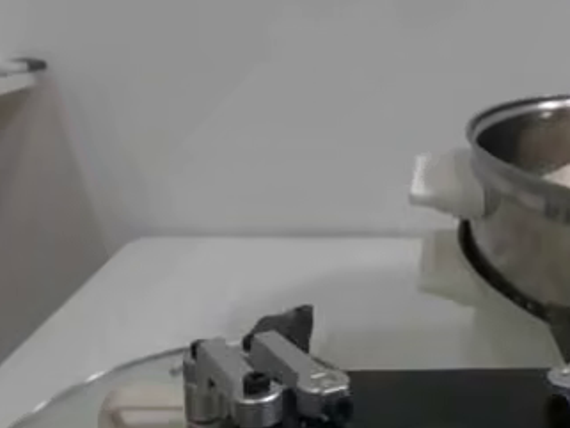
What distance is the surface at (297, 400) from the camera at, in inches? Approximately 6.5 inches.
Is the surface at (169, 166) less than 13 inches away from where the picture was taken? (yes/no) No.
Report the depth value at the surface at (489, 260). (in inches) Approximately 12.9 inches.
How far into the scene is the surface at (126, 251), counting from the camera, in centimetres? Approximately 75.7 centimetres.
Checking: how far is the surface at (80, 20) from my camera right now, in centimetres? Approximately 71.6 centimetres.
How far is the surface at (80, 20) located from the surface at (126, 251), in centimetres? Approximately 27.4 centimetres.
